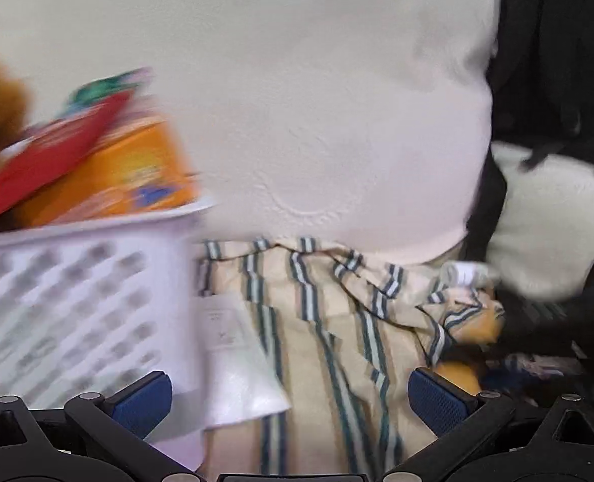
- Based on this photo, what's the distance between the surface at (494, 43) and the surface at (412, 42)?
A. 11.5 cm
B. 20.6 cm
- B
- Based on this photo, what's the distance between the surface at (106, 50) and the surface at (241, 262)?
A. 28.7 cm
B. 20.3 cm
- A
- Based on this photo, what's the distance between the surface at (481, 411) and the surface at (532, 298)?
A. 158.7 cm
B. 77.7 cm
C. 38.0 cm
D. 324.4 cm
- C
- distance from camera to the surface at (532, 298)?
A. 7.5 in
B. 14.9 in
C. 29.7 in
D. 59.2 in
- B
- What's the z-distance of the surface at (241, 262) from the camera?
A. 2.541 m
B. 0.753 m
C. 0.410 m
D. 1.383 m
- C
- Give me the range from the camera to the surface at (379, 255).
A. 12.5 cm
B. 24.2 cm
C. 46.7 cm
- C
